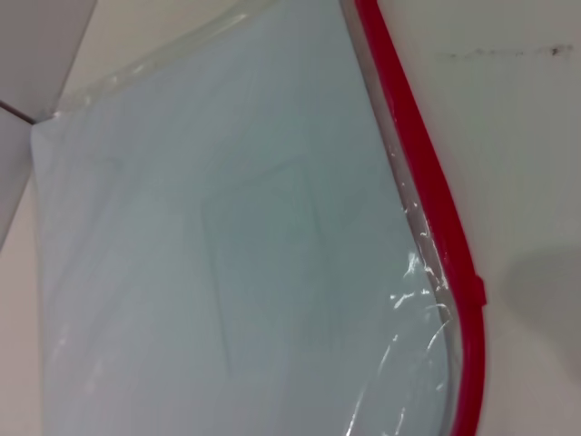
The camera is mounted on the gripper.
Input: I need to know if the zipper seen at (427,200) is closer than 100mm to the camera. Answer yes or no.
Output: no
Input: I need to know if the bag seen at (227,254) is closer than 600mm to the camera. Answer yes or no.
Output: yes
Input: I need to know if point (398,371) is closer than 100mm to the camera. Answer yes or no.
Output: no
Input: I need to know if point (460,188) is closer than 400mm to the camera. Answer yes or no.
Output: yes
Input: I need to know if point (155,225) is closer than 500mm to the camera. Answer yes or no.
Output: yes
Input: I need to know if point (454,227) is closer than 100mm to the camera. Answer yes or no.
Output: no
